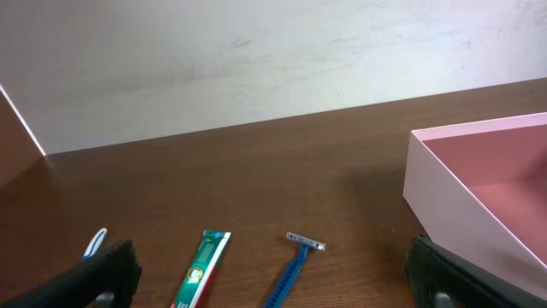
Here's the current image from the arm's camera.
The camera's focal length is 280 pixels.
Which direction word would mislead someone about where the toothpaste tube seen at (215,239) is relative to the blue razor seen at (308,244), left or right?
right
Is the statement 'the toothpaste tube seen at (215,239) is to the right of the gripper, as the camera sees it' true or false?
false
